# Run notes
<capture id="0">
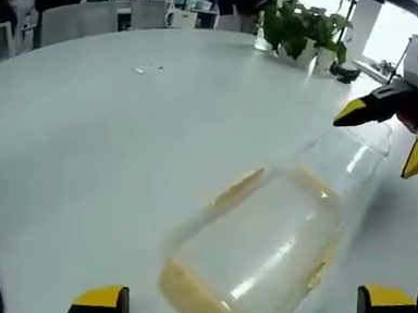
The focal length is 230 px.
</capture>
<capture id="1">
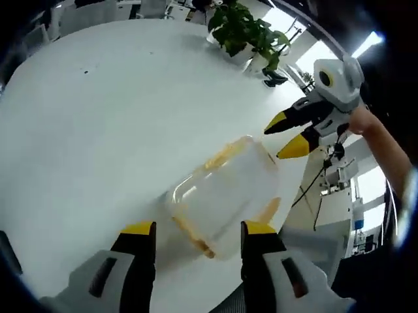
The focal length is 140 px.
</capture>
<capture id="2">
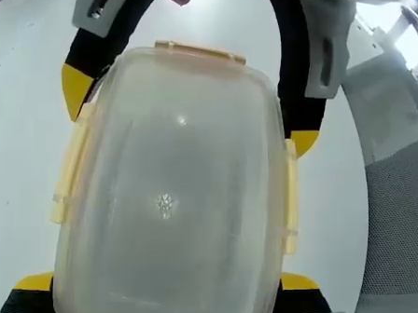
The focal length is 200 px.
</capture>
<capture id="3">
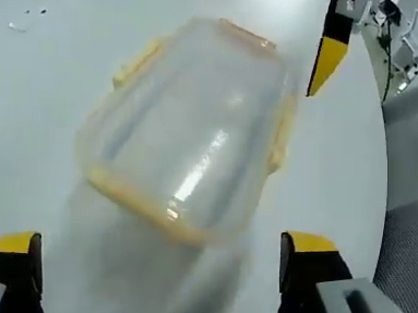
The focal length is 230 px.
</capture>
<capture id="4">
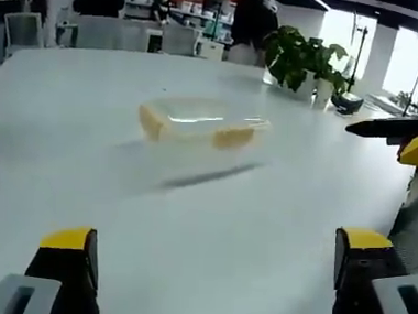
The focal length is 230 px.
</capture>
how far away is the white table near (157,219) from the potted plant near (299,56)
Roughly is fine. Approximately 31 in
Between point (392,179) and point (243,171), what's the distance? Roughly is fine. Approximately 15 in
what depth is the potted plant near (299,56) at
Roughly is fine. Approximately 30 in
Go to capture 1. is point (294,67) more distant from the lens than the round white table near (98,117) Yes
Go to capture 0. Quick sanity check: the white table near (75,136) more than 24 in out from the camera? No
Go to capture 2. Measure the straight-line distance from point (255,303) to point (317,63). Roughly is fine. Approximately 5 in
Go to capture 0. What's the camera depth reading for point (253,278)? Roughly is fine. Approximately 6 in
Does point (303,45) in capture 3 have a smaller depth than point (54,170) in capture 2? No
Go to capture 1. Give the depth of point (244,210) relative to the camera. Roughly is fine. Approximately 9 in
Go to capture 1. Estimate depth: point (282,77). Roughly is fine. Approximately 23 in
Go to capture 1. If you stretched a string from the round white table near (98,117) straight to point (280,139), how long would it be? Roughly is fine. Approximately 19 in
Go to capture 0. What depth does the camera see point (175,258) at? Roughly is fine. Approximately 6 in
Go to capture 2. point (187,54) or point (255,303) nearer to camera Point (255,303)
